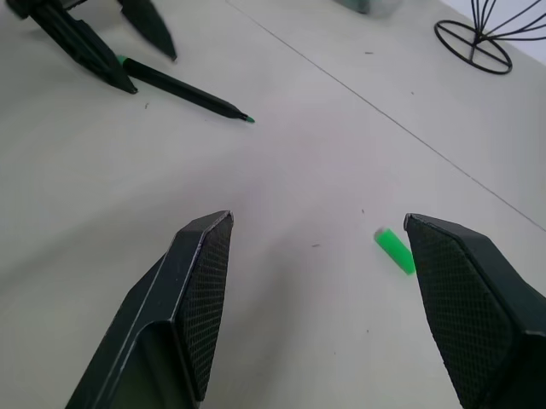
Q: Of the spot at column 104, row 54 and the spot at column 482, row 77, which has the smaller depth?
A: The spot at column 104, row 54 sits closer.
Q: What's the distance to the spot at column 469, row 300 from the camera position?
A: 67mm, roughly.
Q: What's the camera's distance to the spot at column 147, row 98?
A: Around 244mm.
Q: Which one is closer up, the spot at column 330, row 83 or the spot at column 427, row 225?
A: the spot at column 427, row 225
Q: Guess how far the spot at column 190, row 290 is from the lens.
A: Somewhere near 64mm.
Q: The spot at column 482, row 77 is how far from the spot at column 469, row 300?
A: Roughly 522mm.
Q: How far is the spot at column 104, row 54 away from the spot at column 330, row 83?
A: Roughly 202mm.
